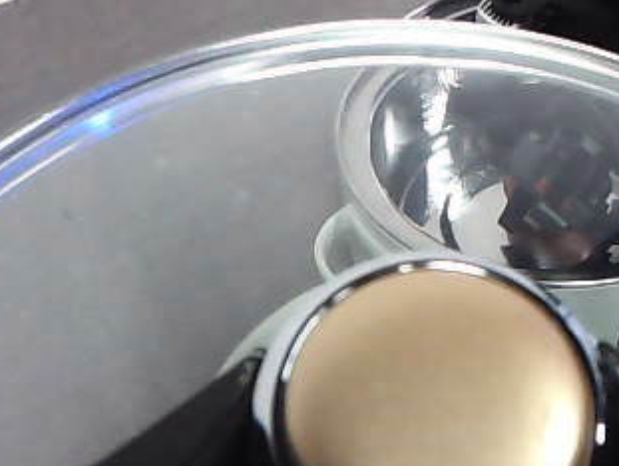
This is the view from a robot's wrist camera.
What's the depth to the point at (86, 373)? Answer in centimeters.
21.8 cm
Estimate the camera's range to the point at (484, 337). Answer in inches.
4.3 in
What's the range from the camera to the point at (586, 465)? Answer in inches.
4.0 in
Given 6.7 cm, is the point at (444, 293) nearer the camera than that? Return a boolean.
False
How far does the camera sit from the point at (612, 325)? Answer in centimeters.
35.4 cm
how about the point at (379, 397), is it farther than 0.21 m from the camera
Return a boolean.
False
